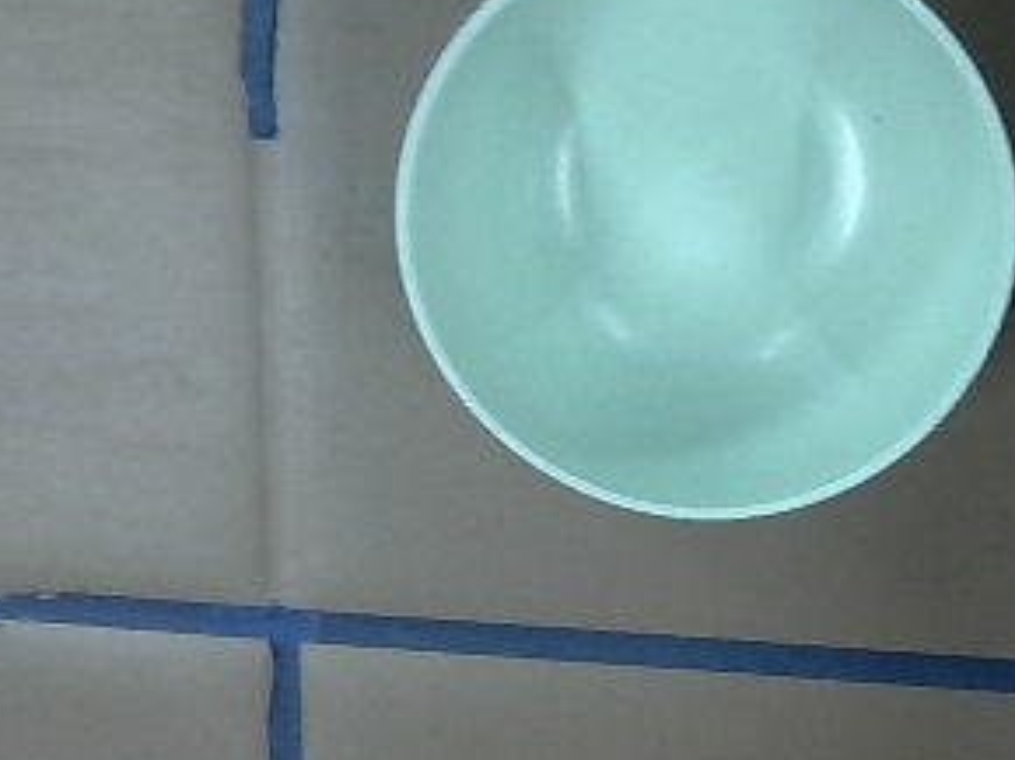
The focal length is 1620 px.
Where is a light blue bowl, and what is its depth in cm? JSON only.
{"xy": [708, 190], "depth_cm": 39.8}
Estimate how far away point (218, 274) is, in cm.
41.7
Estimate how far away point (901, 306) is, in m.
0.383
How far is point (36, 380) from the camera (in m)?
0.428
